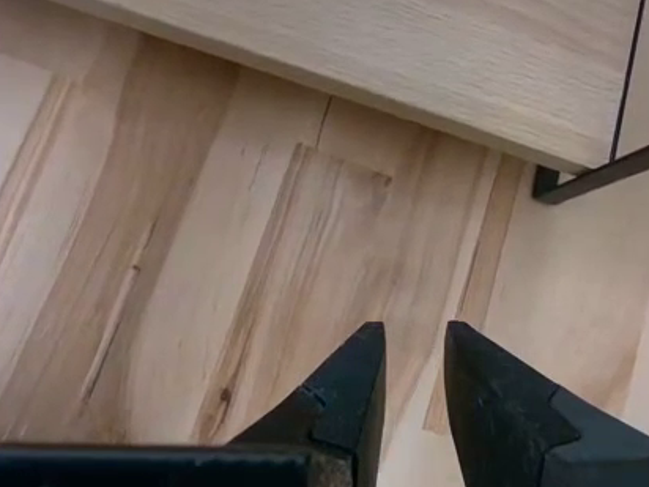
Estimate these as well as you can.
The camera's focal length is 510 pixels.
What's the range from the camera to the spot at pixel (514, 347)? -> about 213 mm
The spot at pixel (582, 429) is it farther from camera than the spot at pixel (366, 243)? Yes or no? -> no
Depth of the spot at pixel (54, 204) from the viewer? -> about 209 mm
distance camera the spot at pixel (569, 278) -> about 219 mm
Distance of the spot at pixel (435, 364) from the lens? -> about 210 mm
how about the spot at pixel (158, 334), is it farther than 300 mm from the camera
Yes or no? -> no
